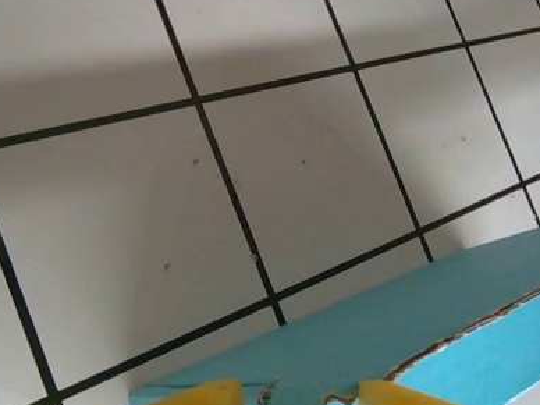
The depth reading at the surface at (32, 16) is 0.238 meters.
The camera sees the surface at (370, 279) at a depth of 0.284 meters.
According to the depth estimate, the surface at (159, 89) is 0.256 meters from the camera.
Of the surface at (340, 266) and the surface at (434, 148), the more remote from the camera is the surface at (434, 148).
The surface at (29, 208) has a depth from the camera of 0.220 meters.
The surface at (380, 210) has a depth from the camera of 0.297 meters.
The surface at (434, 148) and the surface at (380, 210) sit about 0.061 meters from each other.
